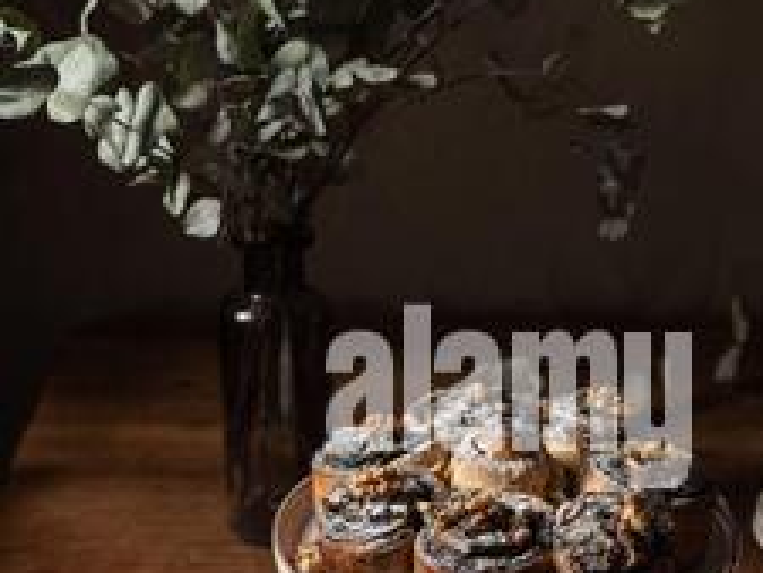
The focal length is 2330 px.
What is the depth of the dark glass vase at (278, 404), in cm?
166.8
